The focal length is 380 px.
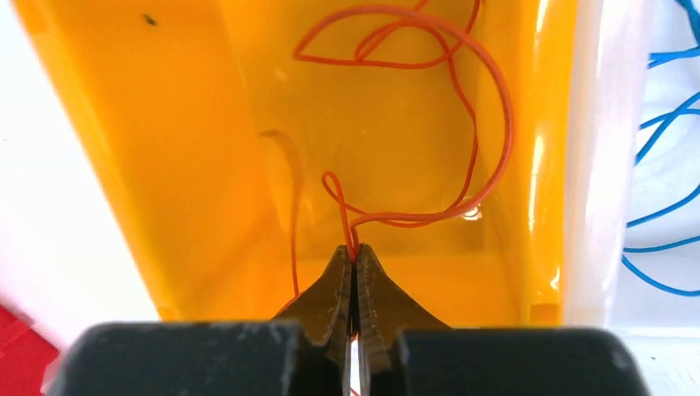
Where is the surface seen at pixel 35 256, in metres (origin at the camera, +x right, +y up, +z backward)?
(-0.200, -0.037, -0.245)

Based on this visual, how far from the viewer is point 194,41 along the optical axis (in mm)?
137

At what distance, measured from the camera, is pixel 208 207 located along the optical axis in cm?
13.9

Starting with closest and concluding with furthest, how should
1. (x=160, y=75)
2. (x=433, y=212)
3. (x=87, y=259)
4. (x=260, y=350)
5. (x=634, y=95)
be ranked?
(x=260, y=350) → (x=634, y=95) → (x=160, y=75) → (x=433, y=212) → (x=87, y=259)

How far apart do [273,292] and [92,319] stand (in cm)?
16.5

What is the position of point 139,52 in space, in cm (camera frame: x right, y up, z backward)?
(-6.2, 4.3, -11.3)

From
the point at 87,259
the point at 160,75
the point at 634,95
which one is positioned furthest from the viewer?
the point at 87,259

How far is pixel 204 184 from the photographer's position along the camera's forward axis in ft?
0.453

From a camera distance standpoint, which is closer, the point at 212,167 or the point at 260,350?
the point at 260,350

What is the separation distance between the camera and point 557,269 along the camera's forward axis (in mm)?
89

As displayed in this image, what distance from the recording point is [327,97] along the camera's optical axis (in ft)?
0.529

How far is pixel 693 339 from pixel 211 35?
0.252 m

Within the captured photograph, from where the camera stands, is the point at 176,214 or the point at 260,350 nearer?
the point at 260,350

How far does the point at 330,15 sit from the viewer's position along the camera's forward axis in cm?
14.8

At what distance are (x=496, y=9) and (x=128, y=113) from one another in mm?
124

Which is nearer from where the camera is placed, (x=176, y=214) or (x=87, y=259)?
(x=176, y=214)

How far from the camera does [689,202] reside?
14.9 cm

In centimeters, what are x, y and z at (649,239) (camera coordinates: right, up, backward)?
(12.8, -1.8, -15.8)

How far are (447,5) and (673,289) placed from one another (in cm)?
15.7

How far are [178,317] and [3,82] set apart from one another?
166 millimetres

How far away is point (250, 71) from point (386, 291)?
11.5 cm

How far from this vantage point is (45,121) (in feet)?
0.652

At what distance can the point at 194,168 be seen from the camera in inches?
5.27
